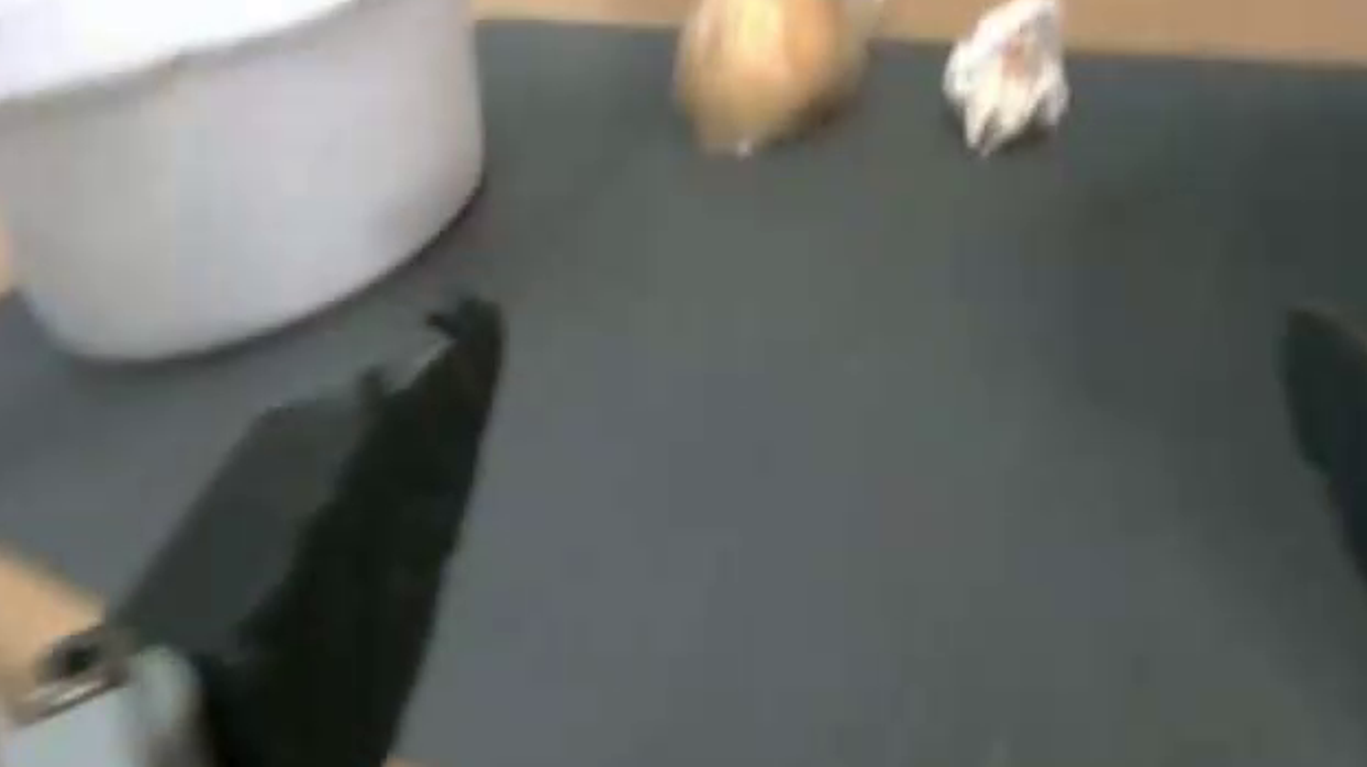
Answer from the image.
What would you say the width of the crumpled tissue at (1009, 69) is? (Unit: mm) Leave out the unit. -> 53
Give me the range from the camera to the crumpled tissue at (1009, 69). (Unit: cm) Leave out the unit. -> 45.4
